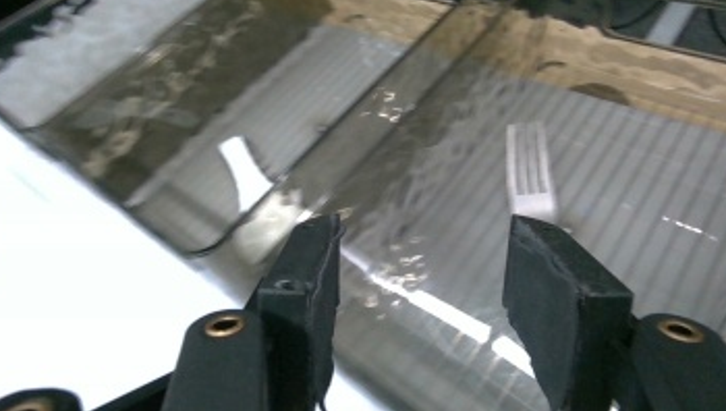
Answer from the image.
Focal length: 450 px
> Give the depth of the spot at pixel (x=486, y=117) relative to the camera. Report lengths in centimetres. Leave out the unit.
28.0
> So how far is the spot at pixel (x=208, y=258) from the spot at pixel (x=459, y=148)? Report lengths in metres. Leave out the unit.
0.156
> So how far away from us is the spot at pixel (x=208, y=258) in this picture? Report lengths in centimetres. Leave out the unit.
18.5
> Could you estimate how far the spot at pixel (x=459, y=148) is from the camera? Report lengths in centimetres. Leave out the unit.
26.7
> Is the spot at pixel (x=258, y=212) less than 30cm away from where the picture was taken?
yep
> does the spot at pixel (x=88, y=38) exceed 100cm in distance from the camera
nope
